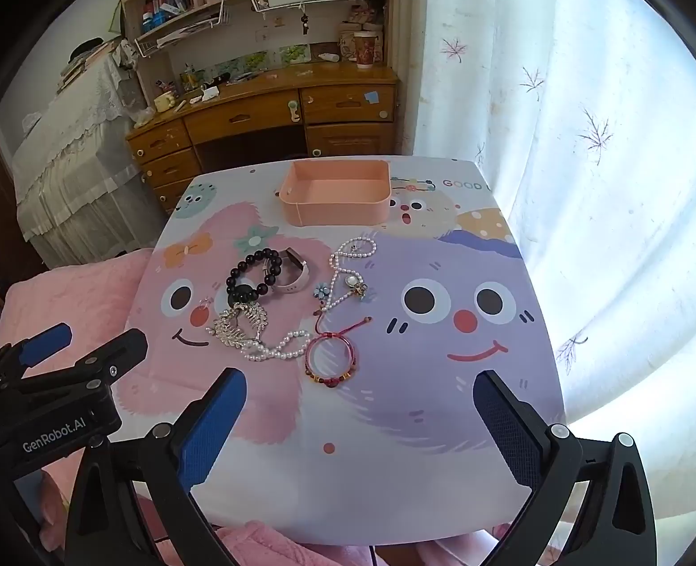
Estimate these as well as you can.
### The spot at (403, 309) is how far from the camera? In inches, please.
Roughly 13.7 inches.

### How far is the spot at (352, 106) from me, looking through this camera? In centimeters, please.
85.7 centimeters.

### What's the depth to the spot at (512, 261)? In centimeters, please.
It's roughly 38.2 centimeters from the lens.

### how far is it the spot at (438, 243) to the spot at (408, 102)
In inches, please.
approx 22.9 inches

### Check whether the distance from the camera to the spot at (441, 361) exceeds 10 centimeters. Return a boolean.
true

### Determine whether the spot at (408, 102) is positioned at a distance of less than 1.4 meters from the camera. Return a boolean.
true

